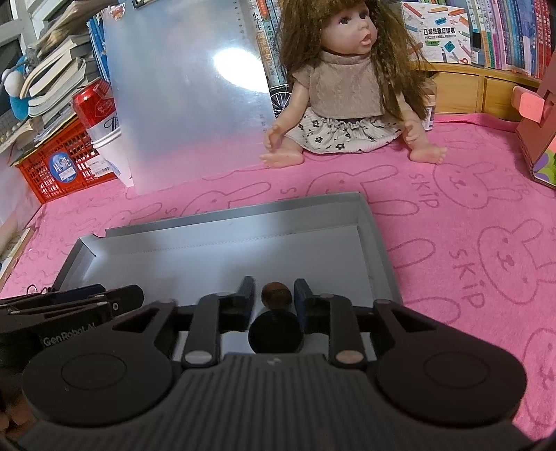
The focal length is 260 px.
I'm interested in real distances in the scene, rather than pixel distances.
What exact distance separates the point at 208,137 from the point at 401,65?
10.35 inches

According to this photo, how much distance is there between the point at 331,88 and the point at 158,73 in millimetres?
239

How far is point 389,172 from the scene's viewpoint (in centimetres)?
25.8

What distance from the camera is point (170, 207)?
0.989 feet

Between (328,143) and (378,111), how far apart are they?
7.4 cm

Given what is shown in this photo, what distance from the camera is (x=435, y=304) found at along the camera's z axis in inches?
5.81

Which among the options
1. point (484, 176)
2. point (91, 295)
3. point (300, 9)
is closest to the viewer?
point (91, 295)

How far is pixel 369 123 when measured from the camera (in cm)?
28.7

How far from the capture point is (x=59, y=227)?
35.4 centimetres

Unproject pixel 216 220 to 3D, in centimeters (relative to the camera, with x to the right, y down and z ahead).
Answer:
(-4.9, -0.1, 21.6)

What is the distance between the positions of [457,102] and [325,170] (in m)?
0.27

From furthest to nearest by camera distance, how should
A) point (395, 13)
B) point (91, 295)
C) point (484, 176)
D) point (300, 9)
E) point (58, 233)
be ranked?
point (58, 233)
point (395, 13)
point (484, 176)
point (300, 9)
point (91, 295)

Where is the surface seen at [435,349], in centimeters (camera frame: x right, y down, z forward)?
(4.2, 3.4, 5.2)

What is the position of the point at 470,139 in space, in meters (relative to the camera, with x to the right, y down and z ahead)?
(0.274, -0.113, 0.273)

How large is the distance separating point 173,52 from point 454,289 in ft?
1.37

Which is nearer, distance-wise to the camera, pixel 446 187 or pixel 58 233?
pixel 446 187

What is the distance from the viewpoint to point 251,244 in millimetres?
216

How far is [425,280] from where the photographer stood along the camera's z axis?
163 mm

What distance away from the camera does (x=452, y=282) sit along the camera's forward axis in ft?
0.51

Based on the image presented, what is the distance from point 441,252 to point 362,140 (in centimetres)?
17.0

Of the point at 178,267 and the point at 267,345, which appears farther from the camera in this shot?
the point at 178,267

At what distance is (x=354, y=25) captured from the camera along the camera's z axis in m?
0.20

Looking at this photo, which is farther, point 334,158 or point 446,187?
point 334,158
